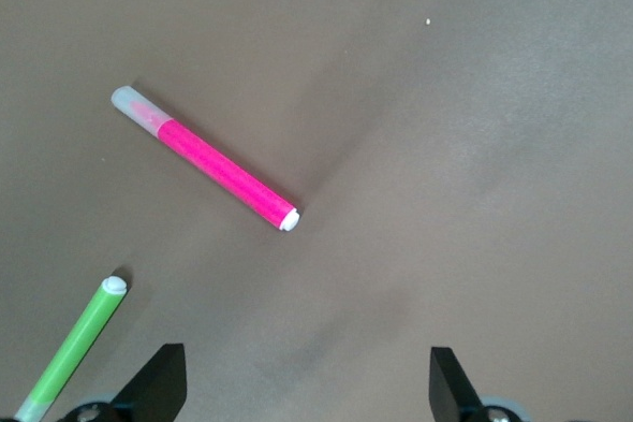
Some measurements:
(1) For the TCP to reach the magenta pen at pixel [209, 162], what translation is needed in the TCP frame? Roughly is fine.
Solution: Left 65 millimeters, up 75 millimeters and forward 91 millimeters.
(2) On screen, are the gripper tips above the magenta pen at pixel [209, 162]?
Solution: Nope.
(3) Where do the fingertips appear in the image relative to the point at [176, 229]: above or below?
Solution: Below.
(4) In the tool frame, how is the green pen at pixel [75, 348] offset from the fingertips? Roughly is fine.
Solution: Left 160 millimeters, down 45 millimeters and forward 100 millimeters.
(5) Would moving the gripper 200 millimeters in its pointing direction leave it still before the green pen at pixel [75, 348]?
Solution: Nope.
